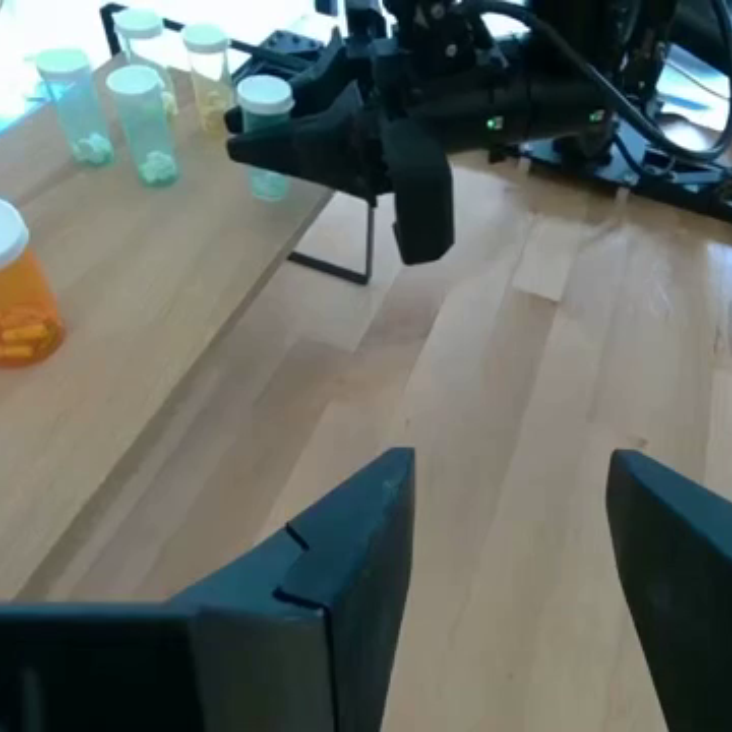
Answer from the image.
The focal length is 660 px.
| L/R of the tiny bottle near (62, 64) w.r.t. gripper | left |
| the tiny bottle near (62, 64) vertical alignment error from the gripper's centerline, hand camera | up: 9cm |
| TCP to the tiny bottle near (62, 64) along tool axis | 27cm |
